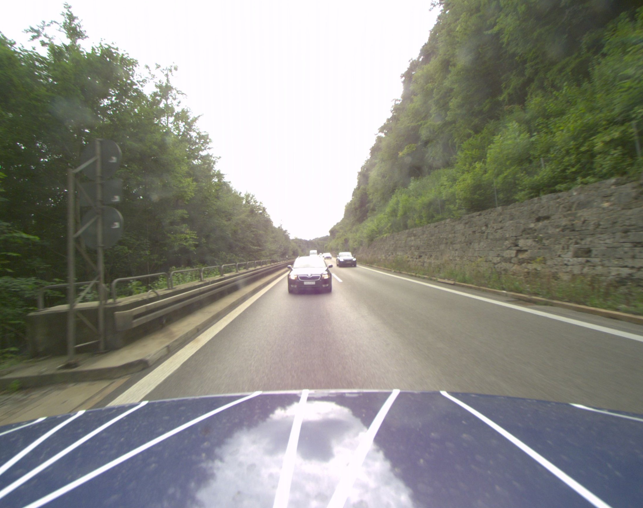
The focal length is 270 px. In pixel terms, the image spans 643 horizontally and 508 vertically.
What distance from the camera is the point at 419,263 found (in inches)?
728

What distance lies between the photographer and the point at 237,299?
9.25 m

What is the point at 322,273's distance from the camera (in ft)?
39.4

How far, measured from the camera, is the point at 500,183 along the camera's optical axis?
12.0 metres

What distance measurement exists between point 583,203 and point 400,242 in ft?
51.2

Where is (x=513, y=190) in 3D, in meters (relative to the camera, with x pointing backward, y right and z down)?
(-12.57, 8.54, -2.82)

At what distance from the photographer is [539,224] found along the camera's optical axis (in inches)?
373

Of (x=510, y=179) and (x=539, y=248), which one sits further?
(x=510, y=179)

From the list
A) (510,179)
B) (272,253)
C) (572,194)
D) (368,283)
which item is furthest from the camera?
(272,253)

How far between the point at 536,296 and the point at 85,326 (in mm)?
10785

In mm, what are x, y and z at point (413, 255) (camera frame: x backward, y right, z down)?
(-18338, 6110, 128)

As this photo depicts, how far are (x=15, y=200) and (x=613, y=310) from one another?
19300mm

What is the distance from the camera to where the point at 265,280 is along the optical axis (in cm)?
1558

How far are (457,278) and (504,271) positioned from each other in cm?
250

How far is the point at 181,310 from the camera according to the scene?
588cm

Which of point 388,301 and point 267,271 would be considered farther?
point 267,271

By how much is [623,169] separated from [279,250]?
61444mm

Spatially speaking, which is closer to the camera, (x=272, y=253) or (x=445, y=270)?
(x=445, y=270)

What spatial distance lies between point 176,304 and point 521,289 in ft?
32.4

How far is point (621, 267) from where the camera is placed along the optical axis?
22.1 ft

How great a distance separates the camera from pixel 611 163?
7604 millimetres

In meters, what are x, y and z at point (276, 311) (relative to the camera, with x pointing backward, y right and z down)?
(-7.87, -1.38, 1.70)

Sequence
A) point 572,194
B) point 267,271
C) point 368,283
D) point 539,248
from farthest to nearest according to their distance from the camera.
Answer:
point 267,271, point 368,283, point 539,248, point 572,194
